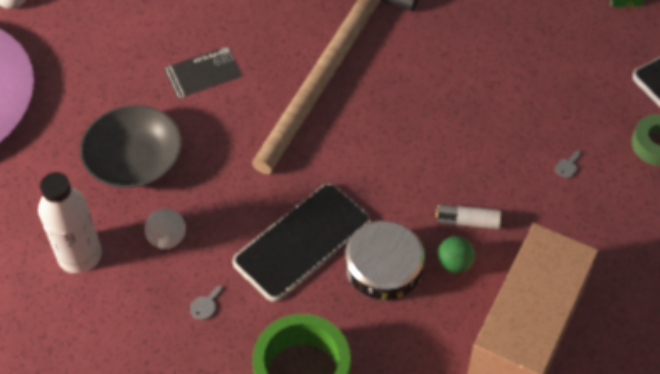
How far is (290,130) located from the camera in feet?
4.446

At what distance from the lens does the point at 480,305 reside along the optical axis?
125.1 cm

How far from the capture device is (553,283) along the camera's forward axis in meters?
1.174

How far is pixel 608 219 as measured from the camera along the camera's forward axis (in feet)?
4.298

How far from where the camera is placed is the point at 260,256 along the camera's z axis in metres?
1.277

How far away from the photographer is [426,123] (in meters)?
1.386

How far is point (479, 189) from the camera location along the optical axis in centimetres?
133.4

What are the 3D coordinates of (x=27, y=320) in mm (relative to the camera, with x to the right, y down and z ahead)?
(-327, 145, 1244)

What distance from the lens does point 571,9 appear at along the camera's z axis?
1.487 metres

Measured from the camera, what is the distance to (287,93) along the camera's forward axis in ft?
4.638

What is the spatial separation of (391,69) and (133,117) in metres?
0.325

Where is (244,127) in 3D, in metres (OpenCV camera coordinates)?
(-0.103, -0.072, 1.385)

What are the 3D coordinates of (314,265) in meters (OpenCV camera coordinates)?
(-0.018, 0.086, 1.270)
